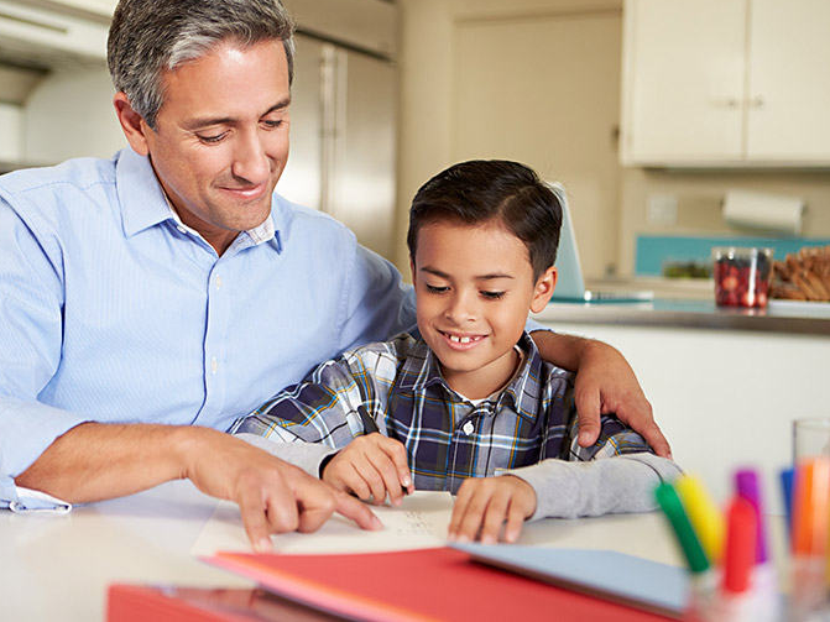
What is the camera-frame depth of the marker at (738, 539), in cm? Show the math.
Edges: (743, 497), (736, 594)
True span across the line of sight ≈ 3.5 cm
Apparent span = √((743 − 736)² + (594 − 497)²) = 97 px
Focal length ≈ 970 px
Distance from the camera = focal length × true span ÷ apparent span = 970 × 3.5 ÷ 97 = 35.0 cm
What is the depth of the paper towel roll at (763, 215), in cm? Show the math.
Edges: (722, 206), (802, 217)
True span across the line of sight ≈ 35.3 cm
Apparent span = √((802 − 722)² + (217 − 206)²) = 81 px
Distance from the camera = focal length × true span ÷ apparent span = 970 × 35.3 ÷ 81 = 422.7 cm
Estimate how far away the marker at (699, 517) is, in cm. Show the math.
Edges: (681, 475), (721, 559)
True span across the line of sight ≈ 3.5 cm
Apparent span = √((721 − 681)² + (559 − 475)²) = 93 px
Distance from the camera = focal length × true span ÷ apparent span = 970 × 3.5 ÷ 93 = 36.5 cm
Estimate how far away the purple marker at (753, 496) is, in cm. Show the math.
Edges: (745, 466), (757, 564)
True span across the line of sight ≈ 3.7 cm
Apparent span = √((757 − 745)² + (564 − 466)²) = 99 px
Distance from the camera = focal length × true span ÷ apparent span = 970 × 3.7 ÷ 99 = 36.3 cm
